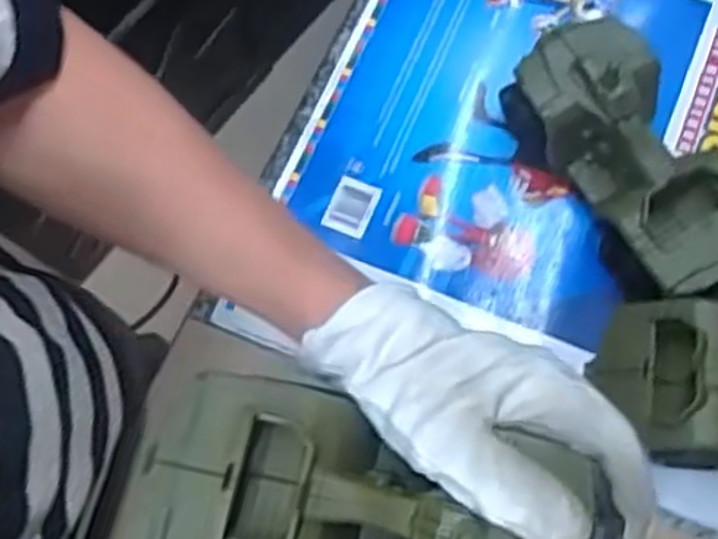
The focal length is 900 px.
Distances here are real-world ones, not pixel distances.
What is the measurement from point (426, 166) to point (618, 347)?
0.17 metres

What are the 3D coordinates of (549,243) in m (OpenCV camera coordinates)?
(0.119, -0.017, 0.546)

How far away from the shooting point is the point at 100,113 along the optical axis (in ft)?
1.19

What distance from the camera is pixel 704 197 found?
0.48 m

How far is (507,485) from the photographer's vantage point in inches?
12.73

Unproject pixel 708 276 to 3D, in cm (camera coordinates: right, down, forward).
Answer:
(19.0, 0.4, 46.9)

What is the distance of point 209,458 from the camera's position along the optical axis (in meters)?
0.37

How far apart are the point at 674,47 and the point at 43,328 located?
42.4cm

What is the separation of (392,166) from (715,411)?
9.73 inches

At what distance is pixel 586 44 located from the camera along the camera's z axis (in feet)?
1.66

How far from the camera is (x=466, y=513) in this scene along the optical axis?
13.23 inches

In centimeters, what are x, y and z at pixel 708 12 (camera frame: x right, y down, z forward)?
(23.6, -17.4, 57.8)

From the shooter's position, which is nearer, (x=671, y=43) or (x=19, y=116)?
(x=19, y=116)

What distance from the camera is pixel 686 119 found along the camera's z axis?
56.5 cm

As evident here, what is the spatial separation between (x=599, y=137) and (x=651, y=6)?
0.14 meters

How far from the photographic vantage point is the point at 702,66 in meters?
0.57

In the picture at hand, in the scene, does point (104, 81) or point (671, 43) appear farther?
point (671, 43)

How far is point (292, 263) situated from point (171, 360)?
20.1 cm

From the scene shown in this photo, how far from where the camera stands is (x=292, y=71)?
1.40 meters

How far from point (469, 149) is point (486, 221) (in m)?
0.05
